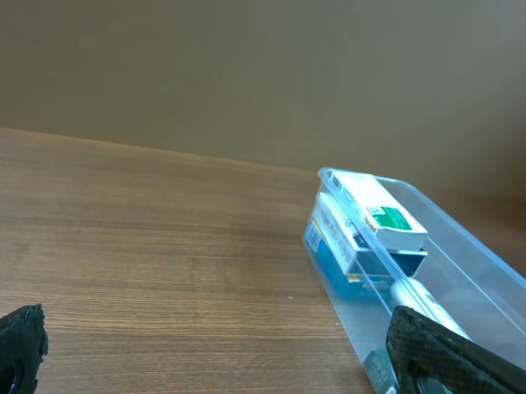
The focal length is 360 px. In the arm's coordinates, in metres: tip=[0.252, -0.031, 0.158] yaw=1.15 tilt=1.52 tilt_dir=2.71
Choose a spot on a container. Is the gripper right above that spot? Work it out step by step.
Container: at (481, 273)
Going straight down, the gripper lands: below the image
Error right in the image ≈ 0.276 m
Error up in the image ≈ 0.193 m
Image right, in the arm's axes = (cos(yaw), sin(yaw)) = (cos(1.15), sin(1.15)) = (0.408, 0.913)
Image up, in the arm's axes = (-sin(yaw), cos(yaw)) = (-0.913, 0.408)
Move = error right × image right + error up × image up = 0.276 × (0.408, 0.913) + 0.193 × (-0.913, 0.408) = (-0.064, 0.331) m
Goal = tip + move = (0.252, -0.031) + (-0.064, 0.331) = (0.188, 0.300) m
Length of the move = √((-0.064)² + 0.331²) = 0.337 m
Lined up (within 0.02 m)? 0.337 ≥ 0.02, so no
